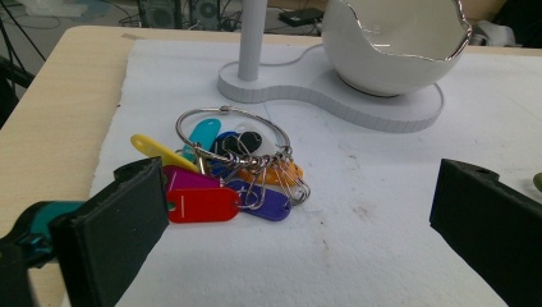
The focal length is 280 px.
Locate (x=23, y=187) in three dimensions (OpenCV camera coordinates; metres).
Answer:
(-0.174, 0.024, 0.194)

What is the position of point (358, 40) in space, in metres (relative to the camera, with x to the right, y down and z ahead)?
(0.075, -0.097, 0.237)

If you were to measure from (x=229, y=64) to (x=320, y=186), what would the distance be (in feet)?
0.544

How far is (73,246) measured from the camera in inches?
2.13

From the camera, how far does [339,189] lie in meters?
0.209

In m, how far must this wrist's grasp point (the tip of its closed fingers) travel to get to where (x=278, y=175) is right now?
0.087

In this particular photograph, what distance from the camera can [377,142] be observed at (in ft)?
0.842

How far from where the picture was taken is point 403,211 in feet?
0.669

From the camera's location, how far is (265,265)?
0.161 m

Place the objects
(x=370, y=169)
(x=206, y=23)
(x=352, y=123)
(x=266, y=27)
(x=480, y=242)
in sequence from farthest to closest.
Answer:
(x=266, y=27), (x=206, y=23), (x=352, y=123), (x=370, y=169), (x=480, y=242)

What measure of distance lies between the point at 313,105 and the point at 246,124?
0.079 metres

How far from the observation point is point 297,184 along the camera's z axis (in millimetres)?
203

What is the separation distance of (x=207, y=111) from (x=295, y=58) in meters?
0.141

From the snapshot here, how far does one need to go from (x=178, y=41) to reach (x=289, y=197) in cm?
25.6

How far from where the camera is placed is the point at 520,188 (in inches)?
9.49

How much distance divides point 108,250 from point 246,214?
12.4 centimetres

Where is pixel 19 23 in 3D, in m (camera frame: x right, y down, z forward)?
(-1.465, -0.757, 1.611)

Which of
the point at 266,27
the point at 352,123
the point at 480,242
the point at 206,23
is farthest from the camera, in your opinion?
the point at 266,27

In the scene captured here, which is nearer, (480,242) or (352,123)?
(480,242)

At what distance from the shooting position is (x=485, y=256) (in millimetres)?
73

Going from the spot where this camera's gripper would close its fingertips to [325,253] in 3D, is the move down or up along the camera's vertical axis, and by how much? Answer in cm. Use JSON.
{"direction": "down", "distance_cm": 5.4}

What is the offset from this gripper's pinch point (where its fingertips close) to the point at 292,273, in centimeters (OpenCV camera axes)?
(0.2, 6.1, 4.6)

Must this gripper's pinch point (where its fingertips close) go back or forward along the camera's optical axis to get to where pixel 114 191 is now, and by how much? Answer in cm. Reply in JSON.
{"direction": "back", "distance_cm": 4.5}

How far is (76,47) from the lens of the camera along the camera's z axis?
33.3 centimetres

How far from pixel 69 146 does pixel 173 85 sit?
4.08 inches

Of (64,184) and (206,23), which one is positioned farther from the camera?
(206,23)
